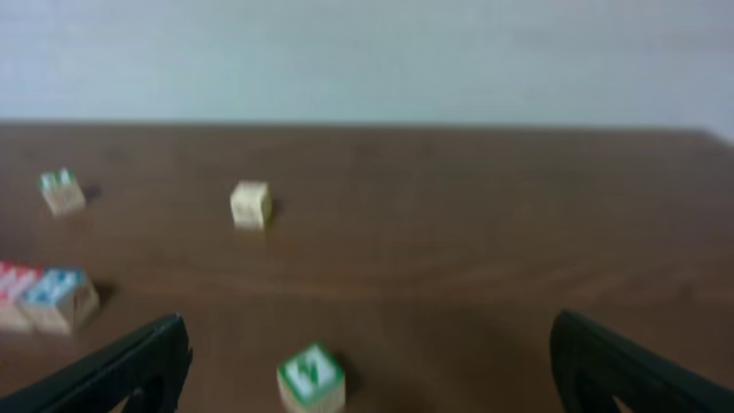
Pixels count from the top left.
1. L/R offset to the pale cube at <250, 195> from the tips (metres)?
left 0.110 m
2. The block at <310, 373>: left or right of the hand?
left
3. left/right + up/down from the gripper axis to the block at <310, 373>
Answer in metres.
left 0.031 m; down 0.105 m
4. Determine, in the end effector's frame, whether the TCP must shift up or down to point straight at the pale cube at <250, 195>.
down
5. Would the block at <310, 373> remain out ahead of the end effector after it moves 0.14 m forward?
no
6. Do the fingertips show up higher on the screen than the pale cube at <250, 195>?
no
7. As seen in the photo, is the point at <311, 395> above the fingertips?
no
